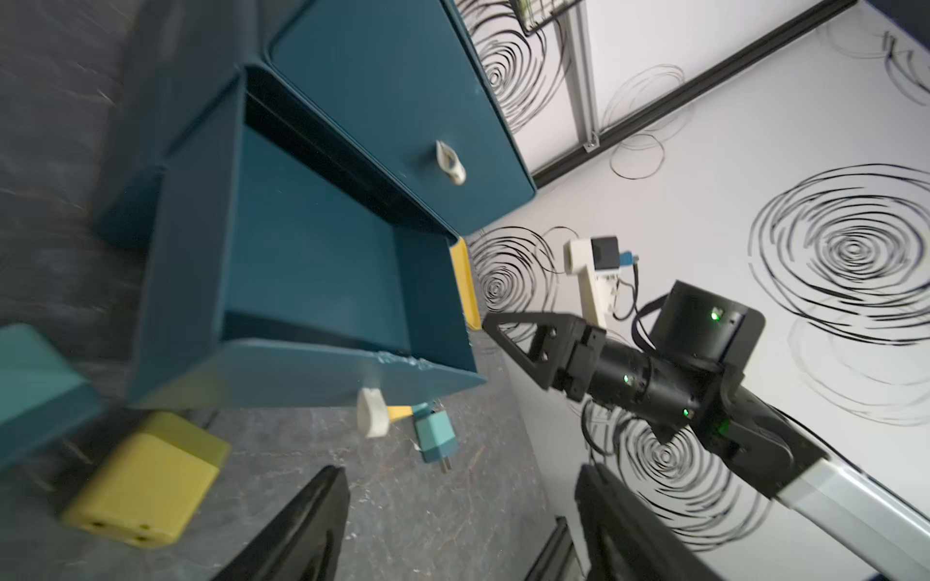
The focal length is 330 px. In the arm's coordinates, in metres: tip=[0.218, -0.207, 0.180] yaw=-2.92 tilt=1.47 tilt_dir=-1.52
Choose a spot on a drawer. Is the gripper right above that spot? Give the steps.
Drawer: at (376, 59)
Spot straight below the gripper: (138, 573)
Offset right in the picture ≈ -0.093 m, ignoring height (the point only appears right of the landing spot because of the viewpoint)
Offset up in the picture ≈ 0.136 m
Picture right, in the arm's axes = (cos(yaw), sin(yaw)) = (cos(-2.92), sin(-2.92)) = (-0.976, -0.220)
Picture up, in the arm's axes = (-sin(yaw), cos(yaw)) = (0.220, -0.976)
Move = offset right · picture right + offset up · picture up = -0.093 · (-0.976, -0.220) + 0.136 · (0.220, -0.976) = (0.121, -0.112) m
Goal = tip + move = (0.218, -0.207) + (0.121, -0.112) = (0.339, -0.319) m
Length of the move = √(0.121² + (-0.112)²) = 0.165 m
Lined up (within 0.02 m)? 0.165 ≥ 0.02, so no
